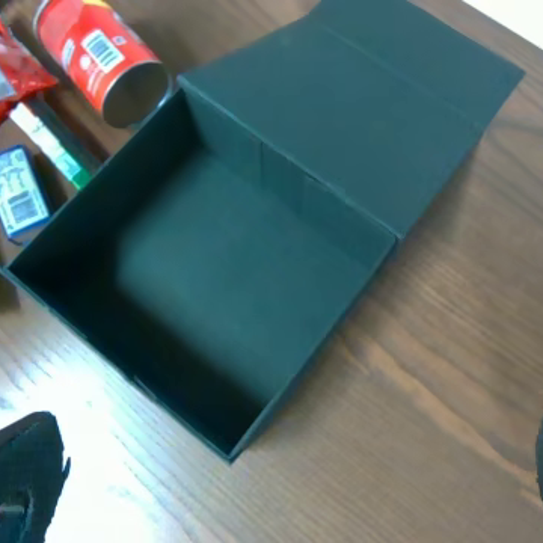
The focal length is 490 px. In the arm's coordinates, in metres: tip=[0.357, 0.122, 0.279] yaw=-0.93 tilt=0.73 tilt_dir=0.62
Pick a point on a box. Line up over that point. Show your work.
Box: at (204, 261)
Going straight down, the gripper lands at: (287, 429)
Offset right in the picture ~ -0.069 m
Offset up in the picture ~ 0.131 m
Picture right, in the arm's axes = (cos(yaw), sin(yaw)) = (cos(-0.93), sin(-0.93)) = (0.598, -0.802)
Picture up, in the arm's axes = (-sin(yaw), cos(yaw)) = (0.802, 0.598)
Move = offset right * picture right + offset up * picture up = -0.069 * (0.598, -0.802) + 0.131 * (0.802, 0.598) = (0.064, 0.134) m
Target = tip + move = (0.357, 0.122) + (0.064, 0.134) = (0.421, 0.256) m
Length of the move = sqrt(0.064**2 + 0.134**2) = 0.148 m
Lined up before the move (within 0.02 m)? 0.148 >= 0.02, so no
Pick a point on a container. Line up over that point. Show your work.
Container: at (113, 68)
Going straight down, the gripper lands at: (287, 429)
Offset right in the picture ~ -0.135 m
Offset up in the picture ~ 0.263 m
Picture right, in the arm's axes = (cos(yaw), sin(yaw)) = (cos(-0.93), sin(-0.93)) = (0.598, -0.802)
Picture up, in the arm's axes = (-sin(yaw), cos(yaw)) = (0.802, 0.598)
Move = offset right * picture right + offset up * picture up = -0.135 * (0.598, -0.802) + 0.263 * (0.802, 0.598) = (0.130, 0.266) m
Target = tip + move = (0.357, 0.122) + (0.130, 0.266) = (0.487, 0.388) m
Length of the move = sqrt(0.130**2 + 0.266**2) = 0.296 m
Lined up before the move (within 0.02 m)? 0.296 >= 0.02, so no
